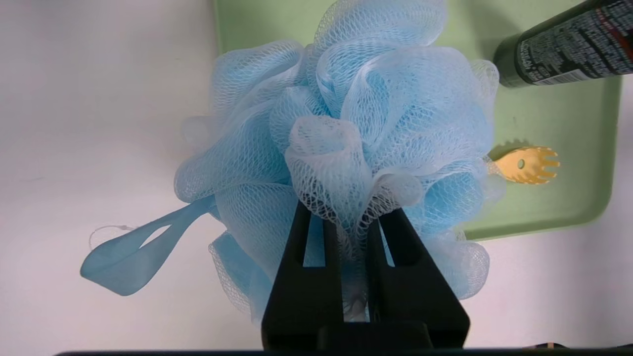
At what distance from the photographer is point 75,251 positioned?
10.02 inches

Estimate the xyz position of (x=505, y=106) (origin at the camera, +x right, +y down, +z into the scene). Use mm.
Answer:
(184, -72, 307)

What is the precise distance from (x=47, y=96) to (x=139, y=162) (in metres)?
0.079

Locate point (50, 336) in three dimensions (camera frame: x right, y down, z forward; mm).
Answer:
(-218, 129, 260)

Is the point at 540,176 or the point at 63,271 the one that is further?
the point at 540,176

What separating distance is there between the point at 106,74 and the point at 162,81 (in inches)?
1.60

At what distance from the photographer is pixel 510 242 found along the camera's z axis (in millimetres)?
332

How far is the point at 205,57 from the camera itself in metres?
0.253

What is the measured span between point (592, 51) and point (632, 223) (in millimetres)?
254

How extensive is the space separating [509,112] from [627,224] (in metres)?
0.208

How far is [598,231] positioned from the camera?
0.352m

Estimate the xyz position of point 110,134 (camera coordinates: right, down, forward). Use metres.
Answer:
(-0.161, -0.036, 0.248)

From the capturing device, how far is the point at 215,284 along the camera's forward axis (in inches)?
11.02

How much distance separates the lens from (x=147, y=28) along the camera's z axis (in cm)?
24.2

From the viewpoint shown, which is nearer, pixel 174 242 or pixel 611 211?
pixel 174 242

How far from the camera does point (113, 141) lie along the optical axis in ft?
0.816

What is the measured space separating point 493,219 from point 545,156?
78 mm

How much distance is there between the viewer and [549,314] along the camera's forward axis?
35.5 centimetres

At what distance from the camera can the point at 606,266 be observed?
36.1cm

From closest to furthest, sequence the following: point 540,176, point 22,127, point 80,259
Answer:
point 22,127 < point 80,259 < point 540,176

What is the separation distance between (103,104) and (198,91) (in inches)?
2.82

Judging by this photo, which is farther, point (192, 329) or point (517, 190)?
point (517, 190)

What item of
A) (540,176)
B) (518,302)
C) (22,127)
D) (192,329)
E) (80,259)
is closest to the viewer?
(22,127)
